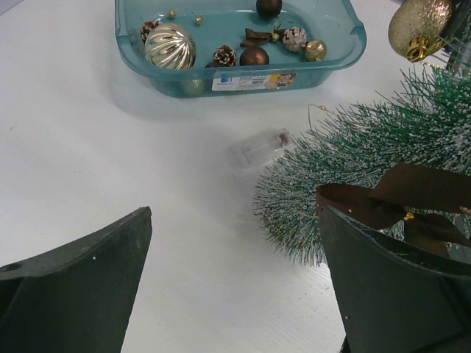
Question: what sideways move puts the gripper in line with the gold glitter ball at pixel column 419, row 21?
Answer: Looks like 0.117 meters to the right.

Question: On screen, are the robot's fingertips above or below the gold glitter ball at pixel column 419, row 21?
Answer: The robot's fingertips appear below the gold glitter ball at pixel column 419, row 21 in the image.

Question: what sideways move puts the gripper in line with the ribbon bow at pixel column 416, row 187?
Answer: Looks like 0.084 meters to the right.

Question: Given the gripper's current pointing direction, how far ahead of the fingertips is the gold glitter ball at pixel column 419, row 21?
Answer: About 0.109 meters, forward only.

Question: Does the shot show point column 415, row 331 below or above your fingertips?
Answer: In the shot, point column 415, row 331 is below the fingertips.

